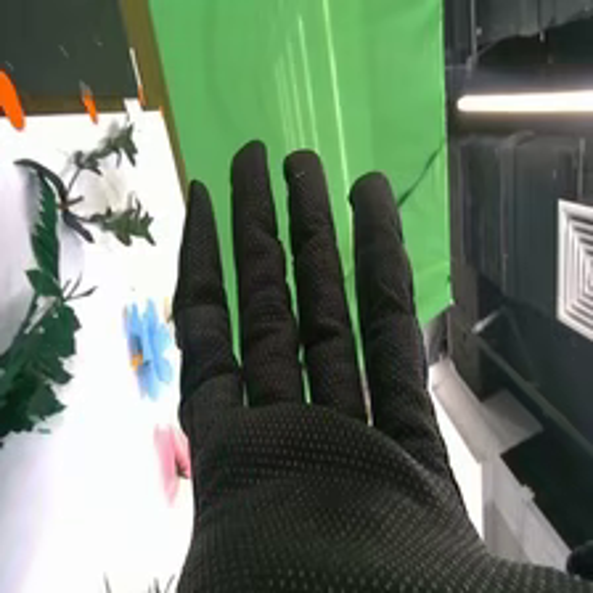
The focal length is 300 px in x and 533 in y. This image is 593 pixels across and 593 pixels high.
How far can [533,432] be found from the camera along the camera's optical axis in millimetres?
3176

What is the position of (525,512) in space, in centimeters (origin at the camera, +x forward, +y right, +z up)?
(286.3, 218.6, -118.6)

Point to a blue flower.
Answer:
[152, 350]

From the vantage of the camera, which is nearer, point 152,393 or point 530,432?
point 152,393

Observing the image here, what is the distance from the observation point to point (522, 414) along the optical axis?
3.327 metres

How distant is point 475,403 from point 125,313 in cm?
410.9

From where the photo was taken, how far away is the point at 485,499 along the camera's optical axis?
3279mm

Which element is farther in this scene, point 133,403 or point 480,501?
point 480,501

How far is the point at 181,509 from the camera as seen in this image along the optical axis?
0.303m

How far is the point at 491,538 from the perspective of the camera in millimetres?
3298

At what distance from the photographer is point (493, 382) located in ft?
11.633

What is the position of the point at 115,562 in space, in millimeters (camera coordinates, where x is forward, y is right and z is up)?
(205, -127, -104)

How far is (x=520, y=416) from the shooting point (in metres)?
3.311

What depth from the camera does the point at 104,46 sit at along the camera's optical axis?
0.335 meters

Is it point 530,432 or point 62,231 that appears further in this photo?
point 530,432

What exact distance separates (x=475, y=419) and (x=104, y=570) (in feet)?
13.192

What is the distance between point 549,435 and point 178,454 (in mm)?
4019

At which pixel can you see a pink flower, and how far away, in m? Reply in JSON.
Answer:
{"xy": [173, 461], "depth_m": 0.307}

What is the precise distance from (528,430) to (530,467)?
0.272 m
